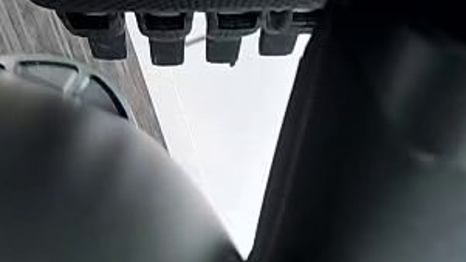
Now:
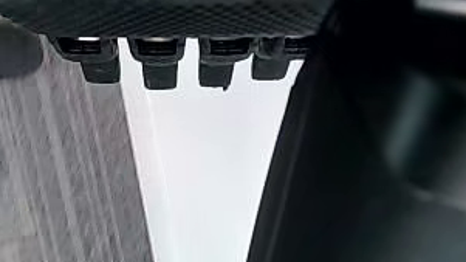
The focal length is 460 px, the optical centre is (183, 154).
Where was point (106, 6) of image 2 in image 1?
on the gripper
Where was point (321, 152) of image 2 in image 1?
on the gripper
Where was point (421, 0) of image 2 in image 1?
on the gripper
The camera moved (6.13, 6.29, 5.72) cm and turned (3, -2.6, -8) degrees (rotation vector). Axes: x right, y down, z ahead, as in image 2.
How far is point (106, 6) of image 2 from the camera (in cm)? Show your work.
Match in image 1: it moves with the camera, so can't triangulate
Depth by eye ≈ 6.8 cm
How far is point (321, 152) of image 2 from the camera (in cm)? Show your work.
Match in image 1: it moves with the camera, so can't triangulate
Depth by eye ≈ 4.8 cm
